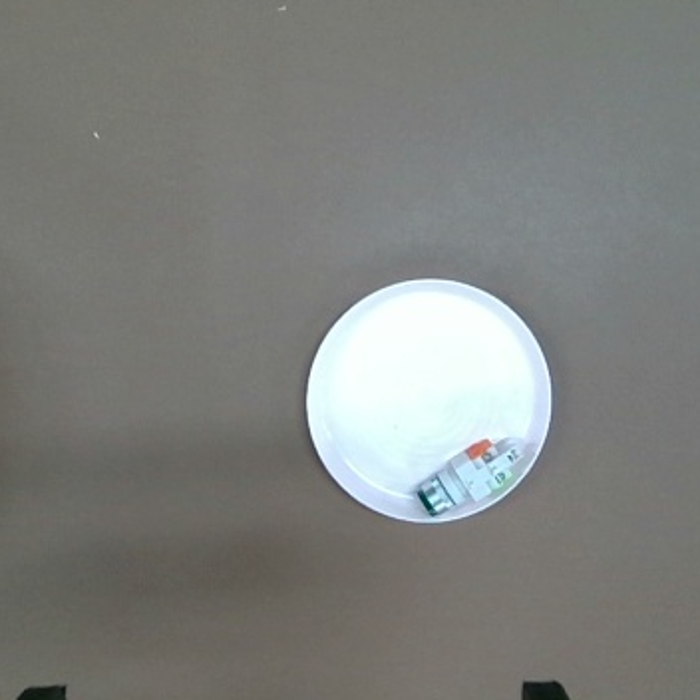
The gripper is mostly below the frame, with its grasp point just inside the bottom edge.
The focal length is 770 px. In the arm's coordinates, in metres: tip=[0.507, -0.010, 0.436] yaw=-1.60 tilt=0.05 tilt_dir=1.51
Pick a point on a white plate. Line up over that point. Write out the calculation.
White plate: at (428, 370)
Going straight down, the gripper lands at: (355, 431)
Offset right in the image ≈ 0.057 m
Offset up in the image ≈ 0.046 m
Image right, in the arm's axes = (cos(yaw), sin(yaw)) = (cos(-1.60), sin(-1.60)) = (-0.029, -1.000)
Image up, in the arm's axes = (-sin(yaw), cos(yaw)) = (1.000, -0.029)
Move = offset right × image right + offset up × image up = 0.057 × (-0.029, -1.000) + 0.046 × (1.000, -0.029) = (0.044, -0.058) m
Target = tip + move = (0.507, -0.010) + (0.044, -0.058) = (0.551, -0.068) m
Distance to move = √(0.044² + (-0.058)²) = 0.073 m
Lined up before moving (within 0.02 m)? 0.073 ≥ 0.02, so no
